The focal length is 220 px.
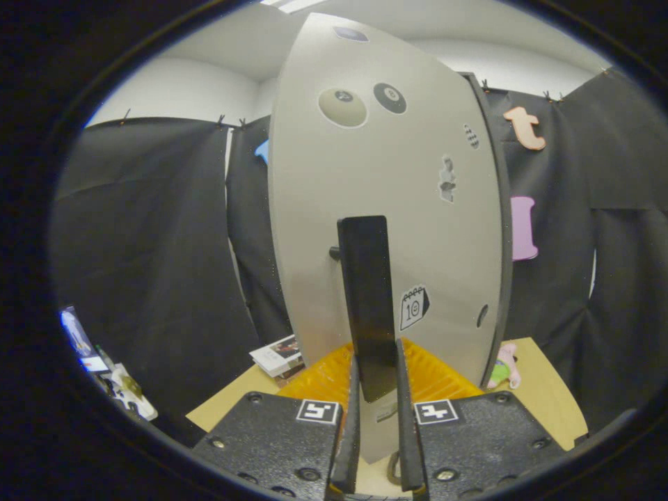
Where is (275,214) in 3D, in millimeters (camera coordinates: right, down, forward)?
(-32, -22, 119)

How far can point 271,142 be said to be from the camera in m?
0.117

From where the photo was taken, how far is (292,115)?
0.388 feet

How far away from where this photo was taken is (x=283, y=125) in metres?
0.117

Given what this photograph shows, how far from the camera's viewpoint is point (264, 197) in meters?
0.983

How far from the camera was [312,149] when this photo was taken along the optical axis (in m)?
0.128

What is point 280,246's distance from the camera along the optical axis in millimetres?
120

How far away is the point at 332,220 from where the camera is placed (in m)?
0.137

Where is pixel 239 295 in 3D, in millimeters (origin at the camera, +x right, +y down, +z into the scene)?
(-469, 243, 1005)

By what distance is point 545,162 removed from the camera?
582 mm

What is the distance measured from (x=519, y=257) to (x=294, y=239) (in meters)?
0.958

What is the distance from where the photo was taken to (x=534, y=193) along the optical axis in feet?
2.083

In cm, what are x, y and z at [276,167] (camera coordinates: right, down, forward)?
(-3.5, -5.4, 11.7)
